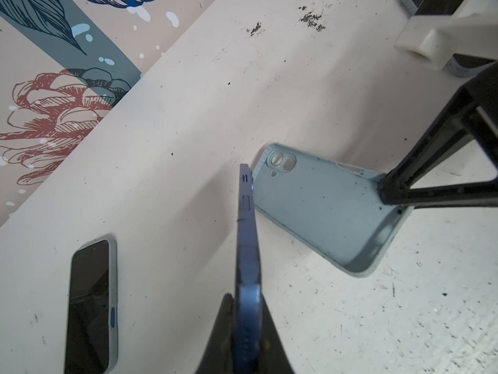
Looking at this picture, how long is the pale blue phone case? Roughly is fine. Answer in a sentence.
I'd put the pale blue phone case at 153mm.

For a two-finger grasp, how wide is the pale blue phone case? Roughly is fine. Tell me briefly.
Roughly 77mm.

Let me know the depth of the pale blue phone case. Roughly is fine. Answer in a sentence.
Its depth is about 189mm.

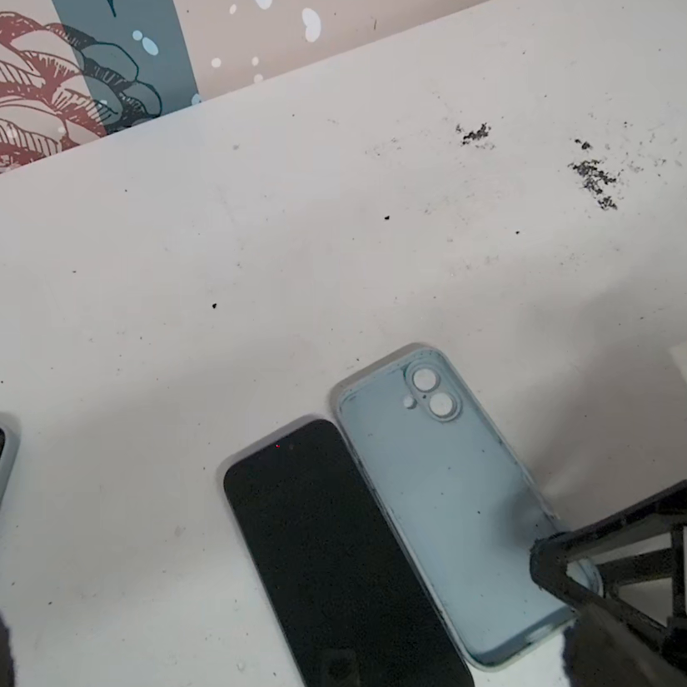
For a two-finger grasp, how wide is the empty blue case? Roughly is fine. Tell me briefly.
Roughly 78mm.

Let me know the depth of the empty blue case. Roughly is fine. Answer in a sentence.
Its depth is about 303mm.

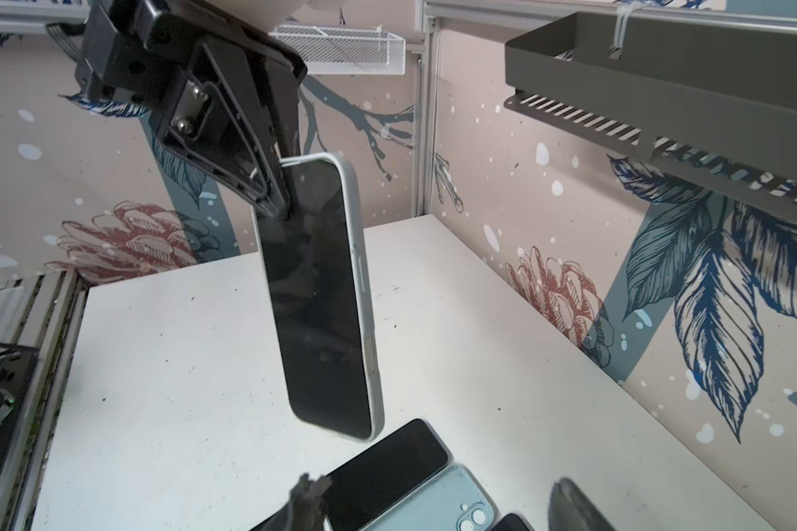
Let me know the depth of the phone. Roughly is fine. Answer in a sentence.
Its depth is about 191mm.

